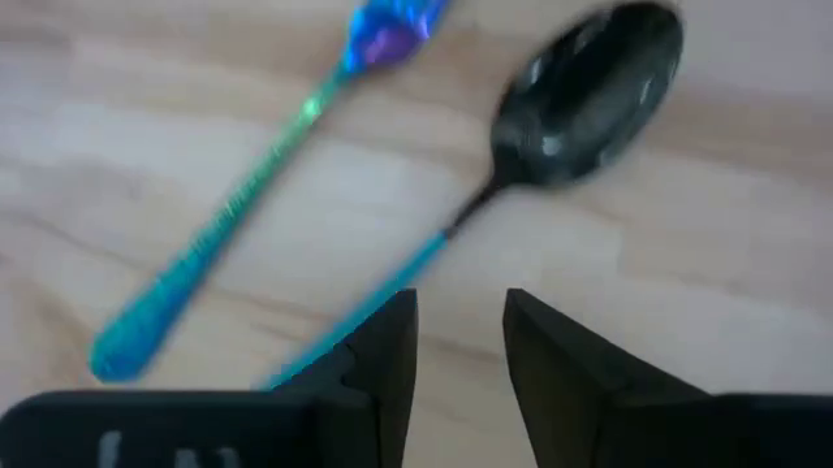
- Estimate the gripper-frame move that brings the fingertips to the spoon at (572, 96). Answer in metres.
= right by 0.036; up by 0.051; forward by 0.042
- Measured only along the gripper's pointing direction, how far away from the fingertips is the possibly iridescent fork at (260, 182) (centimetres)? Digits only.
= 5.9
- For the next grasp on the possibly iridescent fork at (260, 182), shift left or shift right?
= left
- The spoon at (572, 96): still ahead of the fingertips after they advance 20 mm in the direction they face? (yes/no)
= yes
